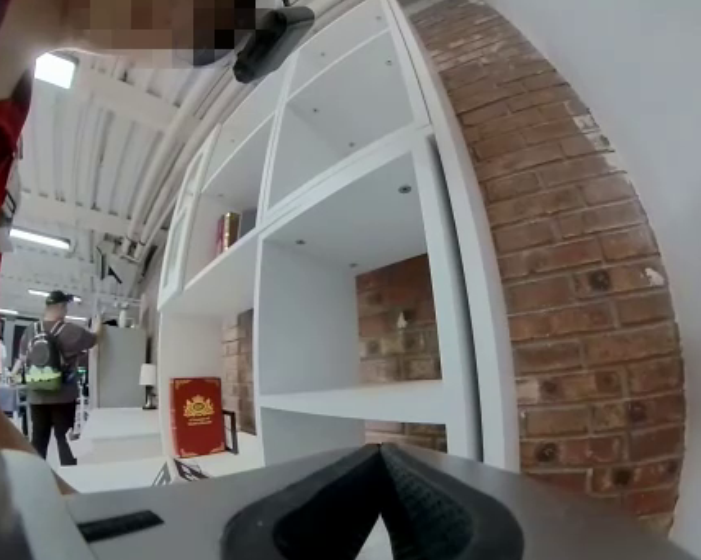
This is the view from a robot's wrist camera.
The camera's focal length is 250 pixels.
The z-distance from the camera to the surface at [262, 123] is 55cm.
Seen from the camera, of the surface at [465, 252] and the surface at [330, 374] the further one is the surface at [330, 374].
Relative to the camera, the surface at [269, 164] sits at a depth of 45cm.
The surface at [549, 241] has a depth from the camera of 39cm.
